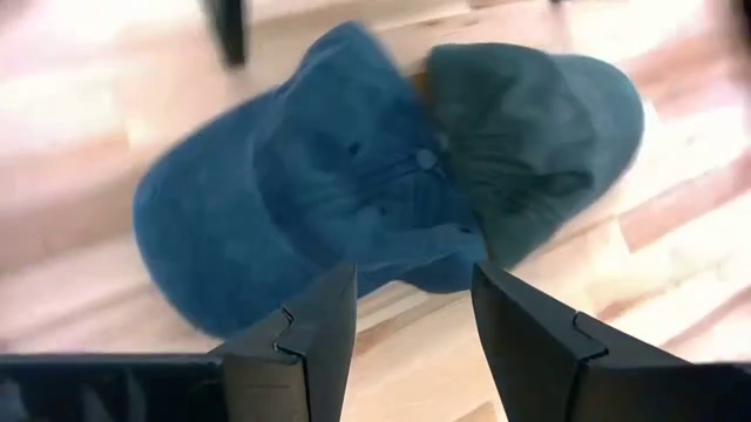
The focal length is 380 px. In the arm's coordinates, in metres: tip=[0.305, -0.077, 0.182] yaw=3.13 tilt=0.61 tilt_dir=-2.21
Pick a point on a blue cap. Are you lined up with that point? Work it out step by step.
Blue cap: pixel (304, 186)
Spot straight below the gripper: (299, 270)
Error right in the image ≈ -0.008 m
Error up in the image ≈ 0.051 m
Image right, in the arm's axes = (cos(yaw), sin(yaw)) = (cos(3.13), sin(3.13)) = (-1.000, 0.012)
Image up, in the arm's axes = (-sin(yaw), cos(yaw)) = (-0.012, -1.000)
Move = error right × image right + error up × image up = -0.008 × (-1.000, 0.012) + 0.051 × (-0.012, -1.000) = (0.007, -0.051) m
New position = tip + move = (0.305, -0.077) + (0.007, -0.051) = (0.312, -0.128) m
Length of the move = √(0.007² + (-0.051)²) = 0.051 m
Lined up (within 0.02 m)? 0.051 ≥ 0.02, so no
